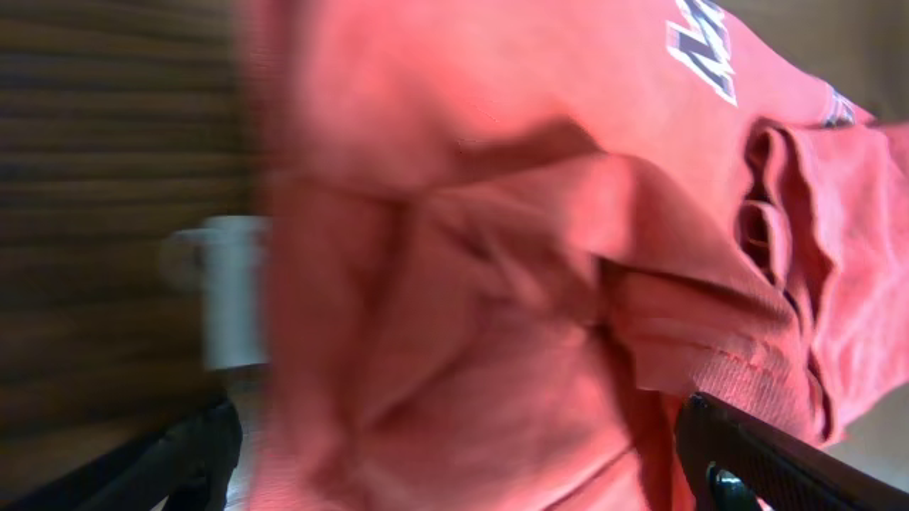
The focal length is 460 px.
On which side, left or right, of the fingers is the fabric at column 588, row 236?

Right.

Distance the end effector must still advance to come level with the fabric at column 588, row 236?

36 millimeters.

